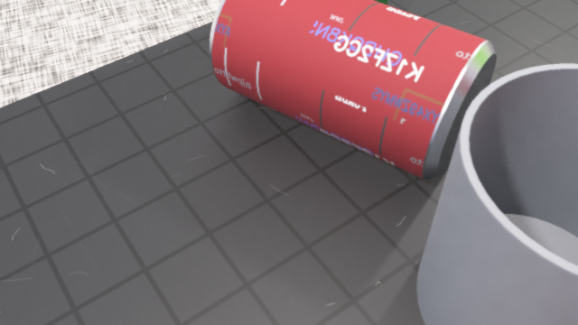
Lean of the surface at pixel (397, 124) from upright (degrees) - 18°
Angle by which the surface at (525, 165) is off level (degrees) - 90°
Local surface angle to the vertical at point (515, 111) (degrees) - 1°
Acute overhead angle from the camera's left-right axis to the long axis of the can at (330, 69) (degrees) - 34°
